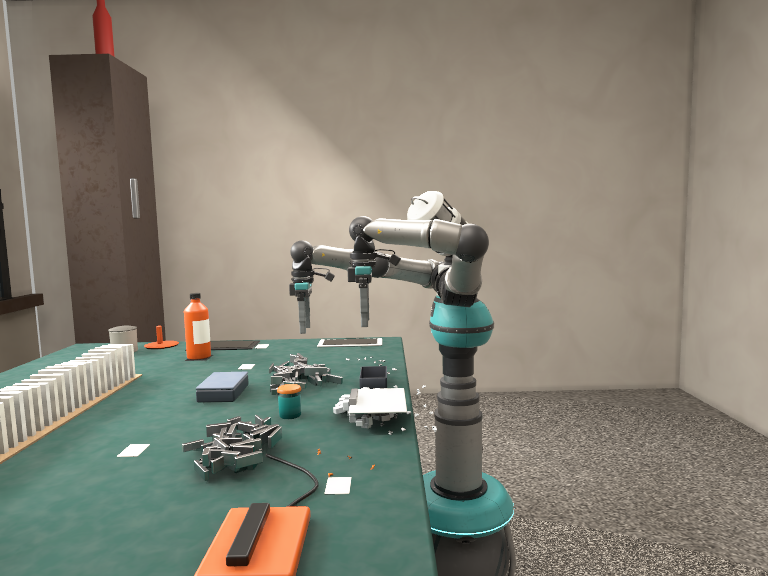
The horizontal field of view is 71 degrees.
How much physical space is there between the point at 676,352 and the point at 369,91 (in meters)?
2.994

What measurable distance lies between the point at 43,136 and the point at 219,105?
1296 mm

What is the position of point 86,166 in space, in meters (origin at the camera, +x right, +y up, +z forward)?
(-1.668, 0.681, 2.999)

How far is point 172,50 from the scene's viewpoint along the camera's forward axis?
3786mm

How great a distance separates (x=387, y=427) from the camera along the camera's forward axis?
1428mm

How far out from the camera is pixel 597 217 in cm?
392.0

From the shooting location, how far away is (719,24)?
3.489m

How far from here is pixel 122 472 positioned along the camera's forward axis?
3.931 feet

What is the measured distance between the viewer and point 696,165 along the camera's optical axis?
12.402 feet

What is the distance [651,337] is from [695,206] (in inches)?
39.30

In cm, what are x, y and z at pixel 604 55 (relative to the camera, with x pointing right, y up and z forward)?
(156.0, 164.5, 378.6)

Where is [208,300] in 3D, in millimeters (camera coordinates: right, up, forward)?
(-1311, -93, 3997)

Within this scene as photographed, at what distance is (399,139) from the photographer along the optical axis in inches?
151.83

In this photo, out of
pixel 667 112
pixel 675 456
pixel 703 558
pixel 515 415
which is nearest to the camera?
pixel 703 558

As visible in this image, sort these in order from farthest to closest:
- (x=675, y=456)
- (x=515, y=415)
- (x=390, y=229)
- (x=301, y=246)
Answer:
(x=515, y=415) > (x=675, y=456) > (x=301, y=246) > (x=390, y=229)

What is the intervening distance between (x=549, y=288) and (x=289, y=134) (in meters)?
2.215

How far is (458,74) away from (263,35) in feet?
4.608

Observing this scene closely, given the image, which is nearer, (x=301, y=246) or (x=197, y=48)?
(x=301, y=246)

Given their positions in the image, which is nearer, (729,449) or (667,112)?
(729,449)

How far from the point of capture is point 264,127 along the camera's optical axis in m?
3.848

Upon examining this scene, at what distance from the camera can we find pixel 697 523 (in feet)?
7.435

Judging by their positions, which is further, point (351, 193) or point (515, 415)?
point (351, 193)

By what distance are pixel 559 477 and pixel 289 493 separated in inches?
79.23
